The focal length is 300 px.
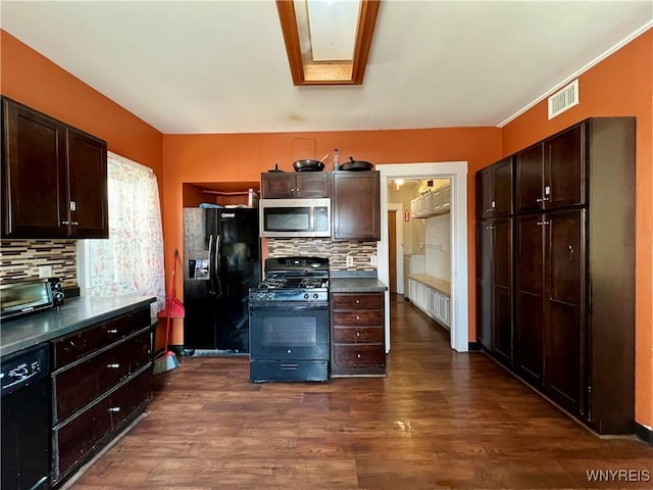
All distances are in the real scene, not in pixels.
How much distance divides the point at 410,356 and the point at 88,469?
113 inches

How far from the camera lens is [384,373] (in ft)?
9.53

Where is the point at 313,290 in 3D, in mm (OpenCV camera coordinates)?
(-118, 420, 2770)

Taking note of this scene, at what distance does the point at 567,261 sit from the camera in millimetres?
2137

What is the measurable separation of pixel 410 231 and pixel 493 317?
3.88 metres

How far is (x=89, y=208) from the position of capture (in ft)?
6.95

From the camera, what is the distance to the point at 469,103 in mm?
2900

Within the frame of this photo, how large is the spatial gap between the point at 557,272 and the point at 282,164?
287cm

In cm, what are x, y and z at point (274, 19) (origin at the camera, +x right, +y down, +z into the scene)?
(-30, -133, 177)

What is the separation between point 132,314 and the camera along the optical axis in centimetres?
207

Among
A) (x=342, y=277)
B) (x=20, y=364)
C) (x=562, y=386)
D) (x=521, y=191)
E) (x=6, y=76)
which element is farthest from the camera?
(x=342, y=277)

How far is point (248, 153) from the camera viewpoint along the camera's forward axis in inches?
141

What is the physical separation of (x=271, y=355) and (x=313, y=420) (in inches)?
29.0

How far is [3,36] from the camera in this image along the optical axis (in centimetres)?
184

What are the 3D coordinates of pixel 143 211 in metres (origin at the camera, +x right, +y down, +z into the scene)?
(-1.87, -0.34, 3.06)

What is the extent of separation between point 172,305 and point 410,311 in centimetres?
398

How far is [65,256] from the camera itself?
7.52 feet

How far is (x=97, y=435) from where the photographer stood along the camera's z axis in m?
1.81

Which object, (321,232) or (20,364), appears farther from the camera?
(321,232)

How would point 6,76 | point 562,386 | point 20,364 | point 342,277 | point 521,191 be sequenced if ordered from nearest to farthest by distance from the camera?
point 20,364
point 6,76
point 562,386
point 521,191
point 342,277

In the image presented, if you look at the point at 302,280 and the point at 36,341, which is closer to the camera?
the point at 36,341

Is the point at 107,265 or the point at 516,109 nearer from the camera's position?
the point at 107,265

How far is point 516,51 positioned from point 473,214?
180 centimetres
